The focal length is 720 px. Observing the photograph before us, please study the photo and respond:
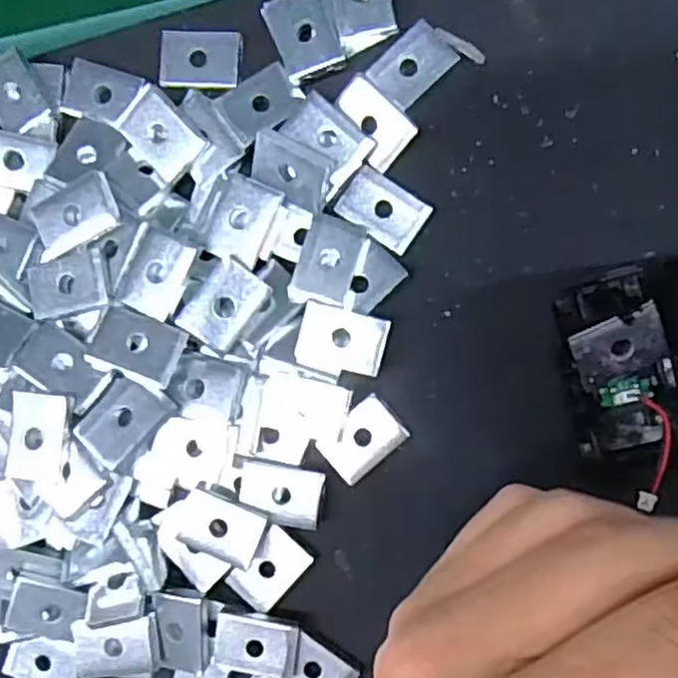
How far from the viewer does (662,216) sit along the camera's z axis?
237 millimetres

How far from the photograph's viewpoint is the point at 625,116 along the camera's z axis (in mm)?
237

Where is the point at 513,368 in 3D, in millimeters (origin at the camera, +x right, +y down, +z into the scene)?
(59, 10, 244)

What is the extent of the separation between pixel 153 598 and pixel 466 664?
0.475 feet

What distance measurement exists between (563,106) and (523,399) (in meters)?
0.10

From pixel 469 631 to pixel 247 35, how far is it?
0.671 feet

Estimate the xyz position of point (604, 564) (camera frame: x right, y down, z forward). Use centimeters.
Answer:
(5.4, 4.6, 14.8)

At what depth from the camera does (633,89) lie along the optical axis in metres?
0.24

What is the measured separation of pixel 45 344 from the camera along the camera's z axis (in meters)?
0.24

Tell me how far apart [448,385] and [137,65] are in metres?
0.16

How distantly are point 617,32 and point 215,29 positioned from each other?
5.34 inches

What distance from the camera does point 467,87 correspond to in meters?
0.24

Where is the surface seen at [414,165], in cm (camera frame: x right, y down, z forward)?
(2.6, -5.9, 24.6)

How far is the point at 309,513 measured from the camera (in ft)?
0.80

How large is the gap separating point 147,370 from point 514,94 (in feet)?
0.50

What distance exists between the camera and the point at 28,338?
23.9cm

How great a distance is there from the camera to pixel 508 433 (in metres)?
0.24

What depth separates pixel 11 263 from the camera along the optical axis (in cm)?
24.4
